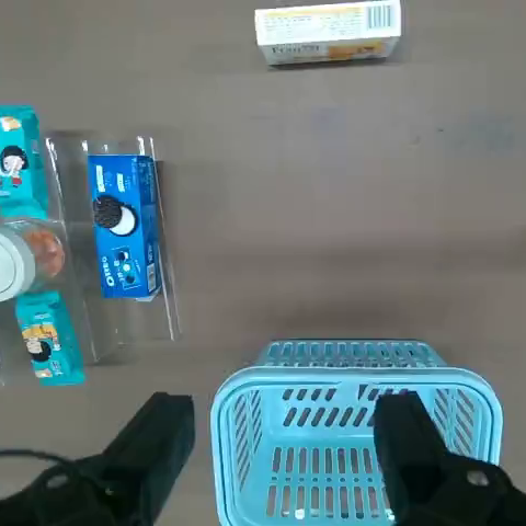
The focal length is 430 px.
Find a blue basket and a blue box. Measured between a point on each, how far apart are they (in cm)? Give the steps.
Blue basket: pixel (354, 353), depth ≈ 57.8 cm
Blue box: pixel (119, 226), depth ≈ 51.5 cm
Gap across the image ≈ 33.6 cm
Depth gap = 57.8 - 51.5 = 6.3 cm
Total distance = √(gap across the image² + depth gap²) = √(33.6² + 6.3²) = 34.2 cm
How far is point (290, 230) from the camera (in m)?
0.597
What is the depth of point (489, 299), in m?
0.612
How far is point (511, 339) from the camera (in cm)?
62.5
